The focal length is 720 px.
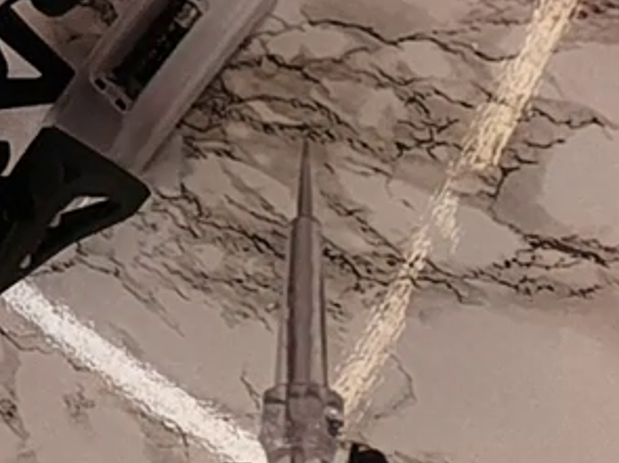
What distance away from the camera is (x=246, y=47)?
0.952ft

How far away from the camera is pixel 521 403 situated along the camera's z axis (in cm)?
27.2

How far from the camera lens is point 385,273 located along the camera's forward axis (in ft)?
0.92

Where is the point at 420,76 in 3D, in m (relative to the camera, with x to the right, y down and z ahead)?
(0.044, -0.060, 0.274)

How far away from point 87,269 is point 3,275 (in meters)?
0.09

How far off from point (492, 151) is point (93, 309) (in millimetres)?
182

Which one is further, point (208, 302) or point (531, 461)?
point (208, 302)

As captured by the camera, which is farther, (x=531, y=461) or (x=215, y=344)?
(x=215, y=344)

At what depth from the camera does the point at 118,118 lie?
11.30 inches

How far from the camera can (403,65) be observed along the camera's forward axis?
27.6 centimetres

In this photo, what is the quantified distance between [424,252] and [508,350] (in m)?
0.05

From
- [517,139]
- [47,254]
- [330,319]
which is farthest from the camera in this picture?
[330,319]

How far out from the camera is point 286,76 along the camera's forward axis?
0.941 feet

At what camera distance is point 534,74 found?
0.868 ft

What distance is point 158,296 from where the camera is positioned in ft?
1.00

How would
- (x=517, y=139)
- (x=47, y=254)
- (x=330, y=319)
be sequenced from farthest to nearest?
(x=330, y=319)
(x=517, y=139)
(x=47, y=254)

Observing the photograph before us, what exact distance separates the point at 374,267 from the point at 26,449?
0.19m

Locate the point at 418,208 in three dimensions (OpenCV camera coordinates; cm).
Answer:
(4.2, -0.9, 27.7)

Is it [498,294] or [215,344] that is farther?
[215,344]

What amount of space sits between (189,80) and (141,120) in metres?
0.03

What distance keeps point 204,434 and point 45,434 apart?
0.08 meters

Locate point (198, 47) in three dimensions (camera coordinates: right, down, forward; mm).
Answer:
(-45, -74, 283)

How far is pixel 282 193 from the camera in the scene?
0.29 m
